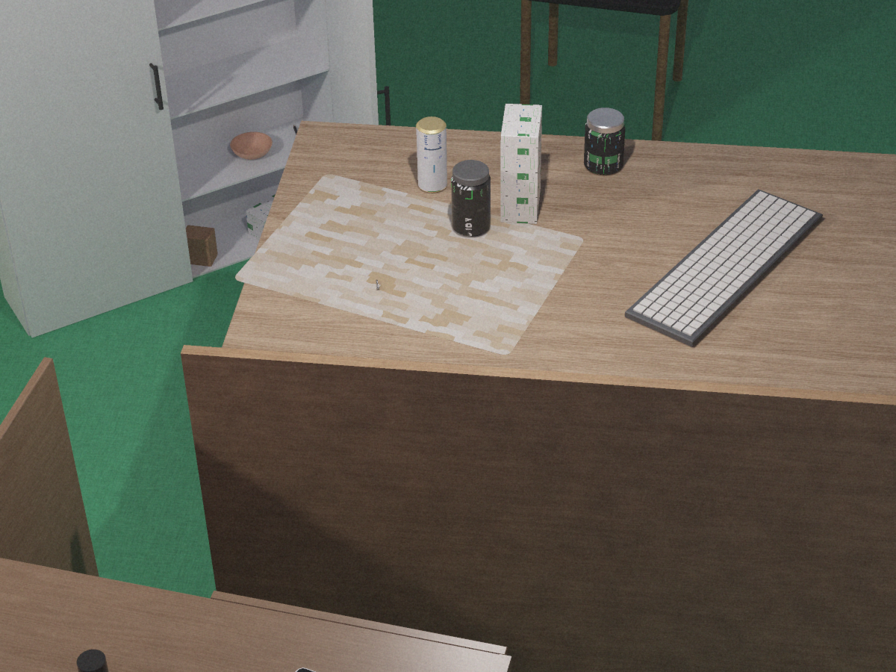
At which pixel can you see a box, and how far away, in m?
(520,163), 3.010 m

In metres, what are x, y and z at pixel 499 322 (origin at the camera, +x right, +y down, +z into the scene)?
(0.085, -0.021, 2.880)

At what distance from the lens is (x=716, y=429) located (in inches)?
102.07

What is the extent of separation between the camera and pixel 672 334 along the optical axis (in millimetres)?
2836

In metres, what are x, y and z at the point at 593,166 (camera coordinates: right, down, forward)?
(0.265, -0.309, 3.191)

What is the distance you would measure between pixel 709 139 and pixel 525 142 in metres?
2.096

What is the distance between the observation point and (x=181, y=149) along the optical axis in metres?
4.498

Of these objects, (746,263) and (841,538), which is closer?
(841,538)

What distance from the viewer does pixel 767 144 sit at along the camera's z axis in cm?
494.8

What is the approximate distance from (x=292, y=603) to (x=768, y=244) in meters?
1.018

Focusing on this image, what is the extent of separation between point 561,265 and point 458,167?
0.799ft

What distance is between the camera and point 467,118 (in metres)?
5.077

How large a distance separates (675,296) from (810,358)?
0.813 ft

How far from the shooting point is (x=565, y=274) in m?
2.978

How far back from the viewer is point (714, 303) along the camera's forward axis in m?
2.884

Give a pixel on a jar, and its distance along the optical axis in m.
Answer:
(604, 141), 3.148 m

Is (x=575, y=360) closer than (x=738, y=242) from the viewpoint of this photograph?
Yes

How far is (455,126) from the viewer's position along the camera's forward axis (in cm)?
504.4
